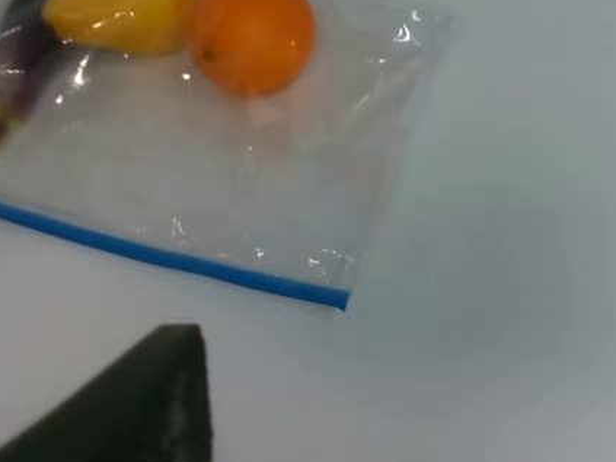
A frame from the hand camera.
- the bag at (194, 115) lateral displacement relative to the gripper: Left by 13.6 cm.
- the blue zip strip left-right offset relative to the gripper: Left by 7.4 cm.
